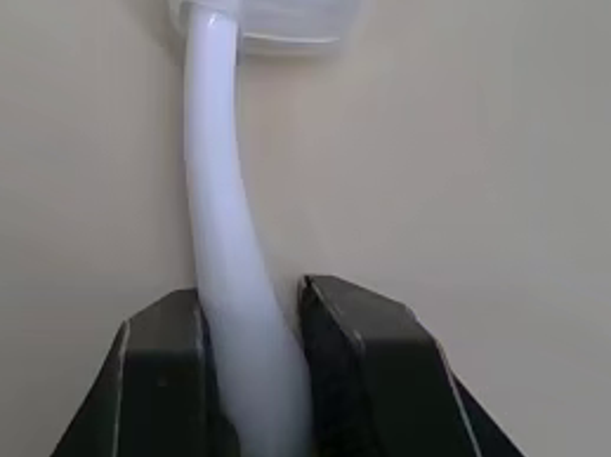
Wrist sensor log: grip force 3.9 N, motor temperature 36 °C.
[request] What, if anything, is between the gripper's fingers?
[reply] A smooth, white, slightly curved rod-like piece is between the fingers.
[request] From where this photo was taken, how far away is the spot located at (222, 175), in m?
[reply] Around 0.098 meters
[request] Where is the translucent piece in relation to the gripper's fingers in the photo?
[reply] Above them, at the top edge
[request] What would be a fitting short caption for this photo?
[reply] Close-up from a robot gripper's camera
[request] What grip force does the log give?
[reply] 3.9 N
